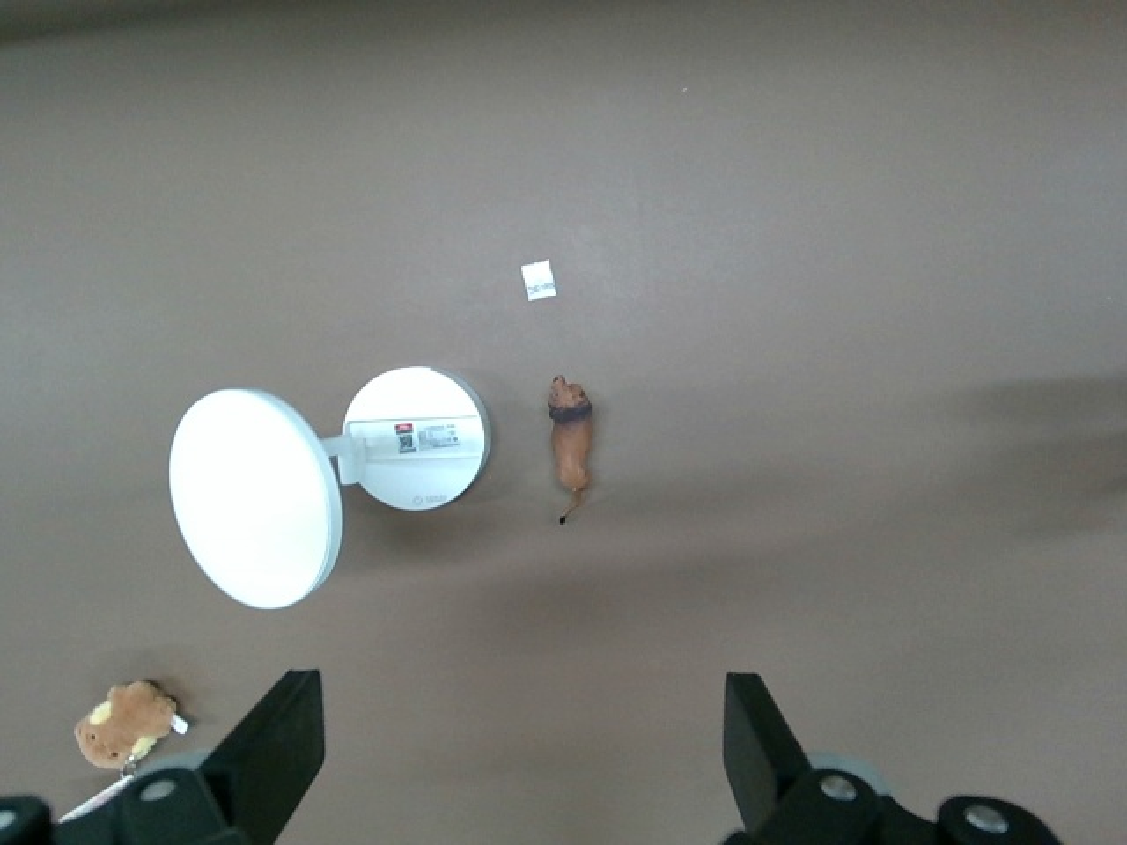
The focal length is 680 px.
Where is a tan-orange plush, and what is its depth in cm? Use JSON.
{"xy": [127, 720], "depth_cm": 60.3}
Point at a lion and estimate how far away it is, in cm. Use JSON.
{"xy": [573, 448], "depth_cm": 53.7}
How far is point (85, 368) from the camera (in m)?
0.59
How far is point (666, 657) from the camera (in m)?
0.60
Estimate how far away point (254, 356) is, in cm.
58.6
